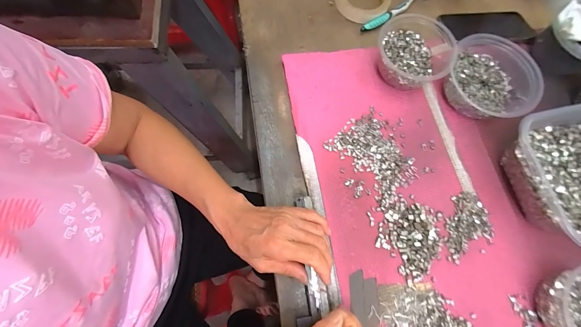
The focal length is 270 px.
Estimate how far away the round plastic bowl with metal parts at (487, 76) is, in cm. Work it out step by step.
Edges: (442, 84), (544, 84)
True size ~ 15.5 cm
Size in the image = 544 - 442 = 102 px
Depth = focal length * true size / size in the image = 270 * 15.5 / 102 = 41.0 cm
